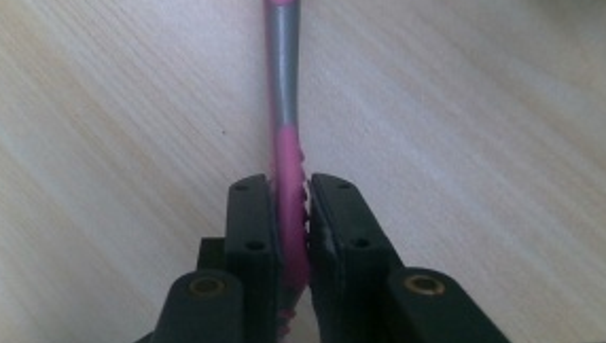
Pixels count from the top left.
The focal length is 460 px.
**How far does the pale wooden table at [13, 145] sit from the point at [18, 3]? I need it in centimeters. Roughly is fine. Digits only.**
4

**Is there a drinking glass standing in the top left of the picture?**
No, there is no drinking glass there.

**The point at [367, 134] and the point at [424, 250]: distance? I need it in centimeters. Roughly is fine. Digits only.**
4

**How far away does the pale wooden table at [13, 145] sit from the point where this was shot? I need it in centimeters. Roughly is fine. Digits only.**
12

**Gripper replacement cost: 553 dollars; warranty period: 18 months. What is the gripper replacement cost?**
553 dollars

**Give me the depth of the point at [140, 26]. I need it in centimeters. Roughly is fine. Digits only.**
13

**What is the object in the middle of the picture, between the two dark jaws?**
It is a slim pink and grey handle with small ridges along one side.

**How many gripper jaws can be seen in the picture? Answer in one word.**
Two

